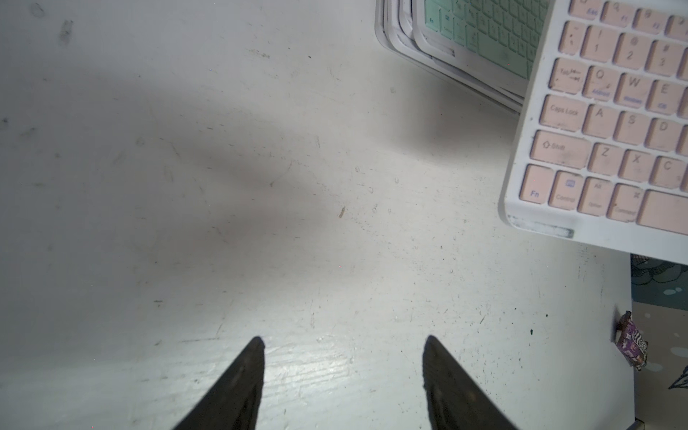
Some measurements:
In this image, is the surface at [305, 337] over 8 centimeters away from the camera? Return a boolean.
Answer:
True
How far does the surface at [496, 11] sit from the surface at [105, 308] (cm)? Roughly is fine. Just the number.
Answer:
34
How far off is the surface at [496, 11] from whoever took this picture (cm)? Roughly is fine. Just the number.
Answer:
22
Report the point-to-point distance between the surface at [87, 317] and the surface at [318, 316]. [cm] Roughly is fine. Just the number.
Answer:
11
Please estimate how far the surface at [621, 139] lies from the surface at [65, 358]. [cm] Roughly is fine. Just the number.
Answer:
28
Give the depth of the surface at [318, 316] relative to the camera. [cm] Roughly is fine. Just the number.
Answer:
16
What's the distance to the surface at [105, 308] from the camera position (cm)? Roughly is fine. Just the number.
Answer:
11
Which one is closer to the lens, the surface at [65, 358] or the surface at [621, 139], in this image?
Answer:
surface at [65, 358]
